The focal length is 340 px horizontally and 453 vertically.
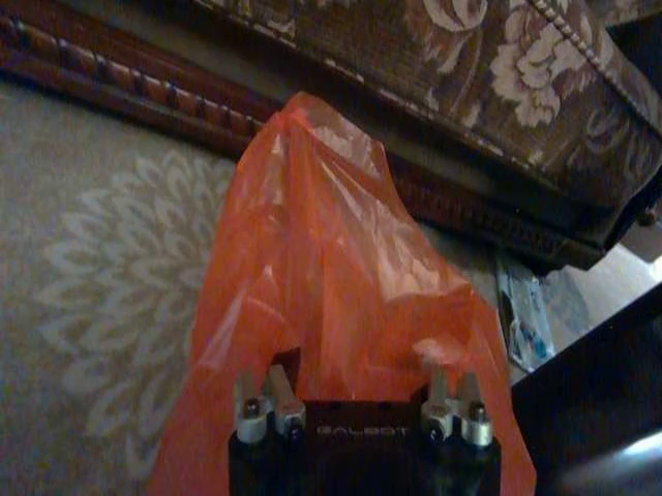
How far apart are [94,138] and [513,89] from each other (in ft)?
2.194

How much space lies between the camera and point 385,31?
426mm

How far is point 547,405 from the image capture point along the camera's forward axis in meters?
0.533

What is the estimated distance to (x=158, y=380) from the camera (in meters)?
0.414

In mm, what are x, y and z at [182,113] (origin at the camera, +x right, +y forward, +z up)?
(-234, 511, 159)

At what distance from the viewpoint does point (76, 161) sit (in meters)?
0.498

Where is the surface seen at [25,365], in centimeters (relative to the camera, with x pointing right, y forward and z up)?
(-33.2, 35.7, -9.1)

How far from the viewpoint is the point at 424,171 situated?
2.352 ft

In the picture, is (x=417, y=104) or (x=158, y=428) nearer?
(x=158, y=428)

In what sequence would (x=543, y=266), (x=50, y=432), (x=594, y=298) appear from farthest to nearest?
(x=594, y=298), (x=543, y=266), (x=50, y=432)

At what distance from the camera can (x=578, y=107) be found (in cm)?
60.0

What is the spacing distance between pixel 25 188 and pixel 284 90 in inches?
14.53

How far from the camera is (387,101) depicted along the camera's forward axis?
48.5 cm

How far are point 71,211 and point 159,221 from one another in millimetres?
110

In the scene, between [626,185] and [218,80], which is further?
[626,185]

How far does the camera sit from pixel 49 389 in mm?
358

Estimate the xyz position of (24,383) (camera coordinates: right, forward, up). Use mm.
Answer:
(-326, 349, -104)

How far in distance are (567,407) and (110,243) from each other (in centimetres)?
69.6

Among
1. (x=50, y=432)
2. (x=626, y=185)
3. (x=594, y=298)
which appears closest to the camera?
(x=50, y=432)

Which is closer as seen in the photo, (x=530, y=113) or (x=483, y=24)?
(x=483, y=24)

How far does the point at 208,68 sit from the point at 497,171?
0.624m

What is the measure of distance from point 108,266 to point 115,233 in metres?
0.046

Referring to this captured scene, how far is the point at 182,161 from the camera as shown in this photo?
60.4cm
